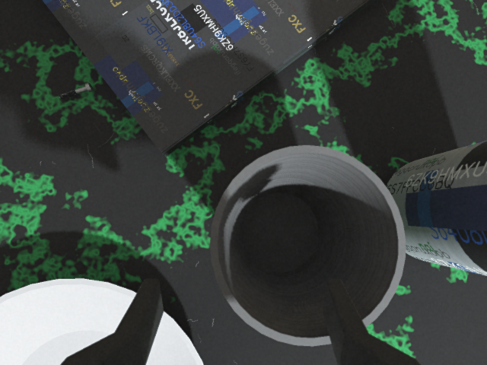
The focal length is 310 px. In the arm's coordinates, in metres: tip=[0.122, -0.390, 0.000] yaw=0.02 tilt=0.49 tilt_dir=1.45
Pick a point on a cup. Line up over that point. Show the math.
Cup: at (306, 241)
Where the gripper would land: (241, 290)
Offset right in the image ≈ 0.043 m
Offset up in the image ≈ 0.015 m
Image right, in the arm's axes = (cos(yaw), sin(yaw)) = (cos(0.02), sin(0.02)) = (1.000, 0.020)
Image up, in the arm's axes = (-sin(yaw), cos(yaw)) = (-0.020, 1.000)
Move = offset right * image right + offset up * image up = 0.043 * (1.000, 0.020) + 0.015 * (-0.020, 1.000) = (0.043, 0.016) m
Target = tip + move = (0.122, -0.390) + (0.043, 0.016) = (0.165, -0.374) m
Distance to move = sqrt(0.043^2 + 0.016^2) = 0.046 m
Lined up before the move (within 0.02 m)? 0.046 >= 0.02, so no
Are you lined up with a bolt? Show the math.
Bolt: at (77, 91)
Where the gripper would land: (241, 290)
Offset right in the image ≈ -0.100 m
Offset up in the image ≈ 0.110 m
Image right, in the arm's axes = (cos(yaw), sin(yaw)) = (cos(0.02), sin(0.02)) = (1.000, 0.020)
Image up, in the arm's axes = (-sin(yaw), cos(yaw)) = (-0.020, 1.000)
Move = offset right * image right + offset up * image up = -0.100 * (1.000, 0.020) + 0.110 * (-0.020, 1.000) = (-0.102, 0.108) m
Target = tip + move = (0.122, -0.390) + (-0.102, 0.108) = (0.020, -0.282) m
Distance to move = sqrt((-0.102)^2 + 0.108^2) = 0.149 m
Lined up (within 0.02 m)? 0.149 >= 0.02, so no
